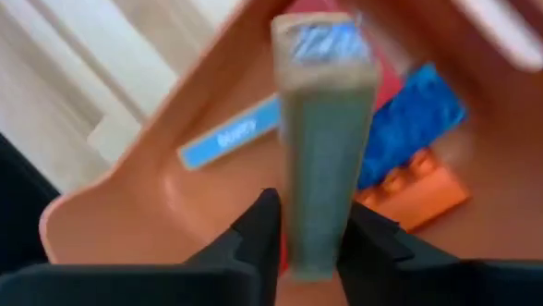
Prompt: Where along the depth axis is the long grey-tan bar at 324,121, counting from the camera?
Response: It's 5.3 cm away.

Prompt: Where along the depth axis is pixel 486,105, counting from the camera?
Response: It's 14.5 cm away.

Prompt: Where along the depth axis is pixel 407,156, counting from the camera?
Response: It's 14.7 cm away.

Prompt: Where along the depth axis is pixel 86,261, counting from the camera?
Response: It's 14.8 cm away.

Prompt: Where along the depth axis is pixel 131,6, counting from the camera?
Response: It's 18.6 cm away.

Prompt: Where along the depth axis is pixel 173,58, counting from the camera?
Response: It's 19.0 cm away.

